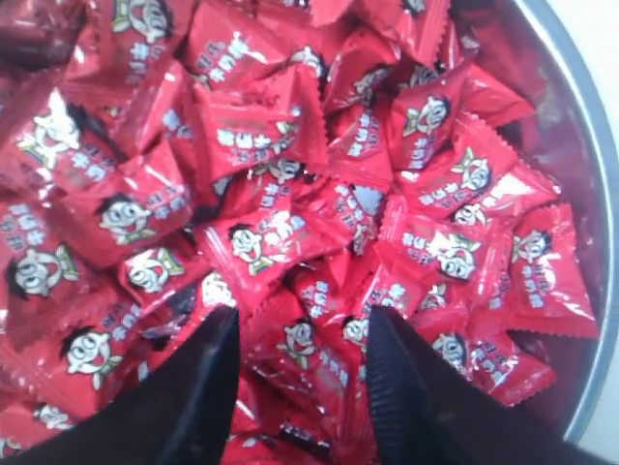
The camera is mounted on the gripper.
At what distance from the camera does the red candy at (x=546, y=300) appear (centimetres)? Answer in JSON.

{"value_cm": 16.2}

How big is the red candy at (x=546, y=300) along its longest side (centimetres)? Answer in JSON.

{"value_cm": 4.2}

